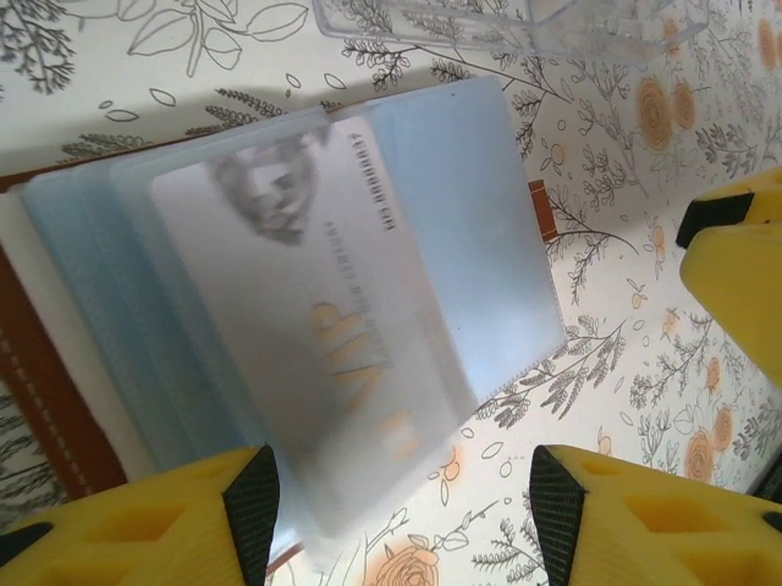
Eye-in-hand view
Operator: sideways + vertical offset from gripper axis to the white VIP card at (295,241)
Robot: left by 24 mm and up by 37 mm
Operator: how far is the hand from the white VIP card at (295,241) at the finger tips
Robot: around 52 mm
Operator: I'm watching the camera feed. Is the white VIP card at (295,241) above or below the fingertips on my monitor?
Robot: above
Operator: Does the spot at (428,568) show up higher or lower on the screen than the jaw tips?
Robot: lower
